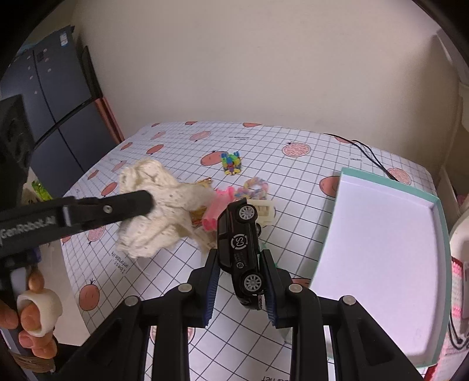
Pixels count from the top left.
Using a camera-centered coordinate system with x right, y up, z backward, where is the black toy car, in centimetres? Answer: (0.0, -1.5, -10.9)
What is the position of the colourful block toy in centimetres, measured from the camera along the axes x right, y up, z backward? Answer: (-1.4, 8.6, -34.2)
